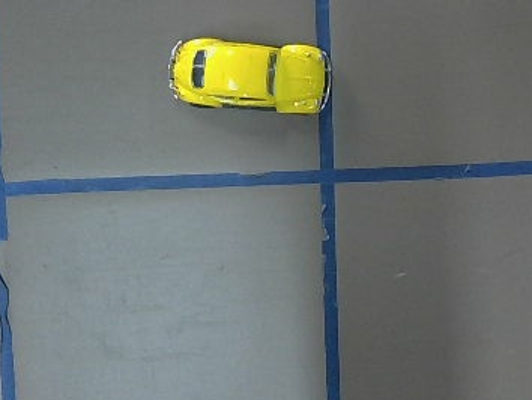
(1) What's the grasp width for the car? Answer in a sentence.
Solution: I'd say 1.7 in.
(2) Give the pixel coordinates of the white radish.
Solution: I don't see any white radish in this image.
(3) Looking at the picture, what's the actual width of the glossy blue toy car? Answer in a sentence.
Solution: I'd need a view that shows the glossy blue toy car, and this one doesn't.
